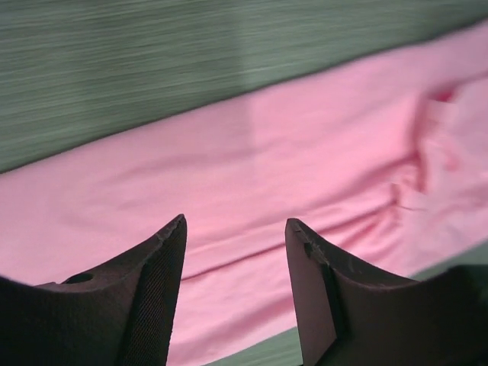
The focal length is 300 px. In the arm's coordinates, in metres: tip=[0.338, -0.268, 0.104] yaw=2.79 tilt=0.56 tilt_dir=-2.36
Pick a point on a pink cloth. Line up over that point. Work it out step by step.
Pink cloth: pixel (349, 149)
Where the gripper would land: (210, 169)
Offset right in the image ≈ 0.113 m
Offset up in the image ≈ 0.011 m
Image right, in the arm's axes = (cos(yaw), sin(yaw)) = (cos(2.79), sin(2.79)) = (-0.939, 0.344)
Image up, in the arm's axes = (-sin(yaw), cos(yaw)) = (-0.344, -0.939)
Move = offset right * image right + offset up * image up = 0.113 * (-0.939, 0.344) + 0.011 * (-0.344, -0.939) = (-0.110, 0.029) m
New position = tip + move = (0.338, -0.268) + (-0.110, 0.029) = (0.228, -0.239) m
Length of the move = sqrt((-0.110)^2 + 0.029^2) = 0.114 m
Lined up before the move (within 0.02 m)? 0.114 >= 0.02, so no
